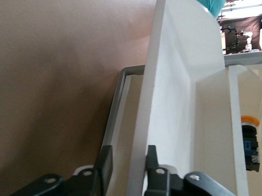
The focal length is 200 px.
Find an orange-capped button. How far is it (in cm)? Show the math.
Pixel: (249, 136)
Edge pixels: (250, 115), (250, 171)
Size in the image = 171 − 115 = 56 px
Real size ≈ 8.7 cm
Distance = focal length × real size / size in the image = 200 × 8.7 / 56 = 31.1 cm
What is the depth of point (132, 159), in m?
0.14
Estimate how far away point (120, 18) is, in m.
0.43
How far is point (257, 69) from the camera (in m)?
0.34
